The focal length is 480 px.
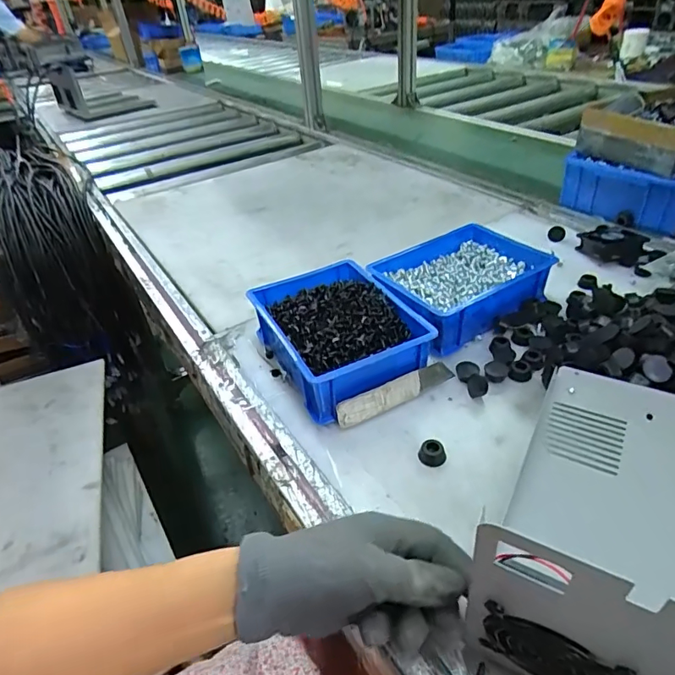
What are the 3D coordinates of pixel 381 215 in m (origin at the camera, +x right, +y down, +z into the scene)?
(0.080, -0.225, 0.890)

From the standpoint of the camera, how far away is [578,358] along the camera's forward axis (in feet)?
1.64

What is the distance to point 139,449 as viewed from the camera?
1643mm

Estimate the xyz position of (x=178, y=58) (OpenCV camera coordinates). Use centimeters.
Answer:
(-78.4, -137.9, 238.9)

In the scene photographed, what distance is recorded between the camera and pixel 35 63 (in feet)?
7.35

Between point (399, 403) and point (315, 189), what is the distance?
621 millimetres

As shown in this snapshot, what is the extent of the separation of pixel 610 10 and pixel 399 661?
6.010 feet

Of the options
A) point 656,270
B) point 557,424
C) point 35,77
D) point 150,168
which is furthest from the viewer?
point 35,77

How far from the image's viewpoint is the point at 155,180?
1.18 m

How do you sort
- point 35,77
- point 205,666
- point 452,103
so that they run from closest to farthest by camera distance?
point 205,666 → point 452,103 → point 35,77

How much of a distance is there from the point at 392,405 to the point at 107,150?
1379mm

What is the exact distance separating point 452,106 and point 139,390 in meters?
1.37

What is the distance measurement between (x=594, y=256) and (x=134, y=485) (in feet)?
3.48

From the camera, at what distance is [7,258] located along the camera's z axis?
3.239ft

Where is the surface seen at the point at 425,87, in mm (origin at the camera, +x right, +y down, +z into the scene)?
(315, -901, 1741)

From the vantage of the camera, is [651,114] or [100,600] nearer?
[100,600]

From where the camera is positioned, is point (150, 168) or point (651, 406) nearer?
point (651, 406)

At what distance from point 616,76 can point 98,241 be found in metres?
1.59

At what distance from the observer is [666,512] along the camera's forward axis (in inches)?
13.86

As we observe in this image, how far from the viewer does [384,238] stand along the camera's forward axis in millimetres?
833

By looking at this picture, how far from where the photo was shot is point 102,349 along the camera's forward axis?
1079mm

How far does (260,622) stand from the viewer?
0.29 m

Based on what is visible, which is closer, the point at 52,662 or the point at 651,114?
the point at 52,662
